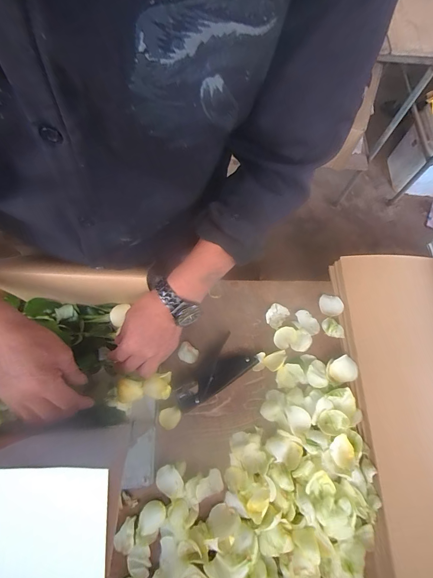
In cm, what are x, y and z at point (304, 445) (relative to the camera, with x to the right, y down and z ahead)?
(14.1, 24.9, 46.8)

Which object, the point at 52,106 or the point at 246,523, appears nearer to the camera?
the point at 52,106

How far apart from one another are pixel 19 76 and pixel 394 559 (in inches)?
25.99

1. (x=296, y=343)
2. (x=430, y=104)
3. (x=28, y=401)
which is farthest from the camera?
(x=430, y=104)

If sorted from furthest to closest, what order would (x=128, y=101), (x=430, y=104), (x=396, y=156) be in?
1. (x=396, y=156)
2. (x=430, y=104)
3. (x=128, y=101)

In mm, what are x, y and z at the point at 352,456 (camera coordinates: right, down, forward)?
(216, 266, 466)

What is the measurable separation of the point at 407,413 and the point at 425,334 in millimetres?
147

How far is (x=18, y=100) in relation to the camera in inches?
6.69

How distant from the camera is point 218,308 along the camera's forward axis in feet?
1.843

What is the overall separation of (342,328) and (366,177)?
1362mm

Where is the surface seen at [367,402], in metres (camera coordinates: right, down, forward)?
(0.252, 0.189, 0.489)

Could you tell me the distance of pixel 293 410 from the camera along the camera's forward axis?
49.4 cm

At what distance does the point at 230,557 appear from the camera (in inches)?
15.85

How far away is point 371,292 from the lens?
551 millimetres

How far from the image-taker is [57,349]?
14.35 inches

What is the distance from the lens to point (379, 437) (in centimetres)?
46.8

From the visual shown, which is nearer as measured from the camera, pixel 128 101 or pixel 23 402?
pixel 128 101

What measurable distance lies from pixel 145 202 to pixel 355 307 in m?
0.432

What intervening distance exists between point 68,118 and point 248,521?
0.536 m

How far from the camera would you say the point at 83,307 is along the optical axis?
19.51 inches

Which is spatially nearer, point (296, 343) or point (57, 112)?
point (57, 112)

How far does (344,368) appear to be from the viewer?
52.2 centimetres

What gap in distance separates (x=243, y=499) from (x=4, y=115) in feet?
1.738
